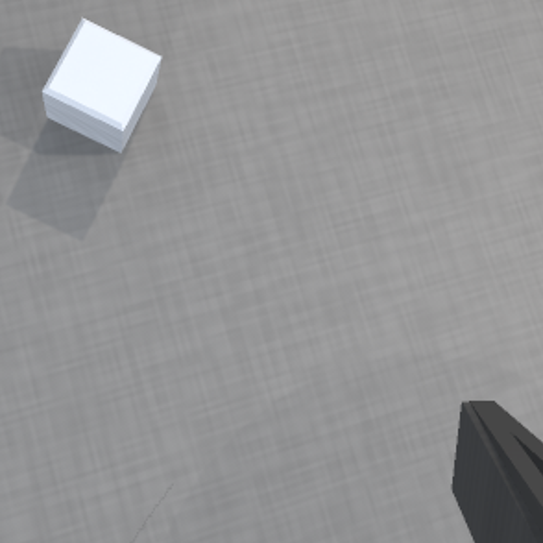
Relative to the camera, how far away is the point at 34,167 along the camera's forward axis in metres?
0.234

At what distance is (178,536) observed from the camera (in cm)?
23.0

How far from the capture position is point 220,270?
24.3 cm

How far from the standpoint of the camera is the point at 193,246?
0.793 ft

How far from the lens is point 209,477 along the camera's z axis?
23.4 centimetres

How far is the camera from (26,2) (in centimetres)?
24.0

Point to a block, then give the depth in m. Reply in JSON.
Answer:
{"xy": [100, 85], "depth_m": 0.216}

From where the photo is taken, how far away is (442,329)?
0.840ft

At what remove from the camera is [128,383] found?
23.2 cm
